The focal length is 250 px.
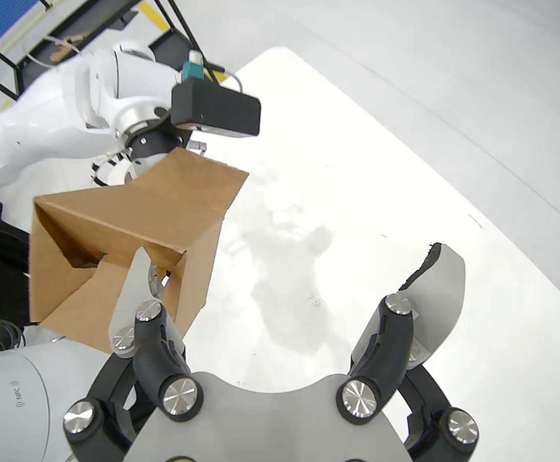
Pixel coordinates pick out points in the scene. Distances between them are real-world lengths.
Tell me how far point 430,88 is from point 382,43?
442 millimetres

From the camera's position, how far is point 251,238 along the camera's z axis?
0.49 metres

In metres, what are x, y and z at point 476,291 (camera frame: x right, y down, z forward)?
(0.305, 0.095, 0.365)

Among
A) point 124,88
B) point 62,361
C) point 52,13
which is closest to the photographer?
point 124,88

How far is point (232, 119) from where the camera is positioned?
0.614 ft

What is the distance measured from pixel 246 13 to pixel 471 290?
234.1 centimetres

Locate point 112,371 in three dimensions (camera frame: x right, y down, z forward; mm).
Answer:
(-55, 46, 78)

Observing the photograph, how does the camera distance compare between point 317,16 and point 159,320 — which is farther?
point 317,16

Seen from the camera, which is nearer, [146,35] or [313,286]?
[313,286]

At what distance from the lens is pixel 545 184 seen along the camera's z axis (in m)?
0.97

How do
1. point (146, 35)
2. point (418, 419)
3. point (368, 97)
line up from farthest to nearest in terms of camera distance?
1. point (146, 35)
2. point (368, 97)
3. point (418, 419)

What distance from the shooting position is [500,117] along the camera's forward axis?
1092mm

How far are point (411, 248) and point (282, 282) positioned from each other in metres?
0.23

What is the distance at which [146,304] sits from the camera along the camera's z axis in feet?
0.29

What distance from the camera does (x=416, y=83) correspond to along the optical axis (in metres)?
1.26

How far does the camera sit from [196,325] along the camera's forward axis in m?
0.47

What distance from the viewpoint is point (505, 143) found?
3.461ft

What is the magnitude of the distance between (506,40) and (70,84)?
6.415 feet

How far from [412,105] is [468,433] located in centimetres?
150.3

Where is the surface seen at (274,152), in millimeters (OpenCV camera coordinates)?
(-17, -170, 539)

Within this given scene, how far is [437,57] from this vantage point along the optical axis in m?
1.27

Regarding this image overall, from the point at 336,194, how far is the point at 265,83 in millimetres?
357
